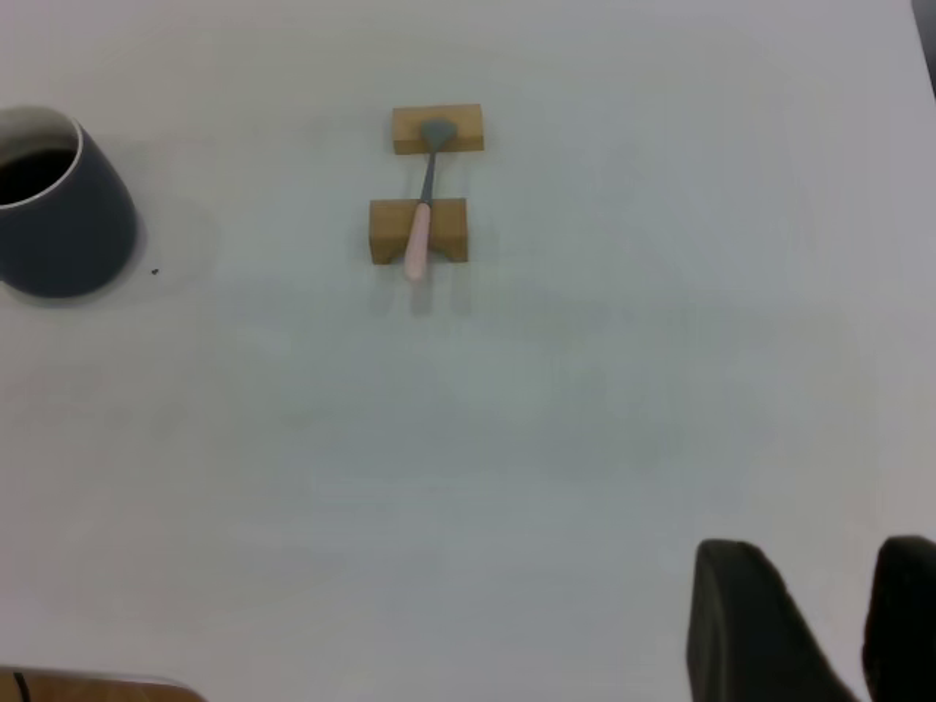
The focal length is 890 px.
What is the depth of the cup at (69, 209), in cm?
52.4
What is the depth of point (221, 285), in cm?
54.8
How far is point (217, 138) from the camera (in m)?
0.602
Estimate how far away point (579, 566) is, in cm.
46.7
